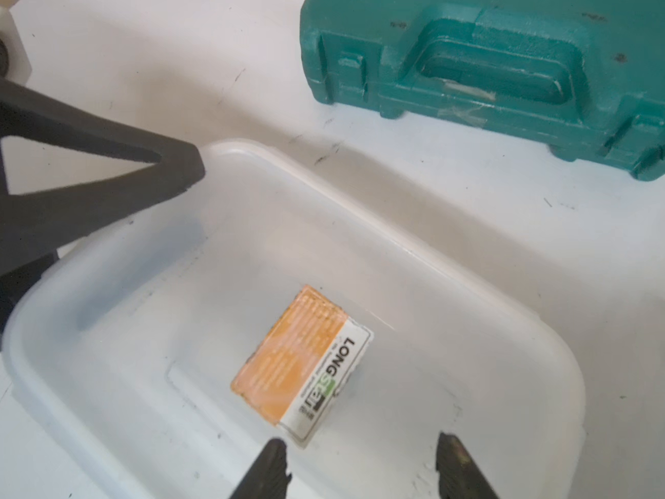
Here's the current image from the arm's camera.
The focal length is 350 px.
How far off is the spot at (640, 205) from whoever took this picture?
209 mm

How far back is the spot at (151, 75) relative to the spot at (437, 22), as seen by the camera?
78 mm

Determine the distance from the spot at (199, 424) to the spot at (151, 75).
246 mm

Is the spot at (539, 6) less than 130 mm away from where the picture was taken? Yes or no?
no

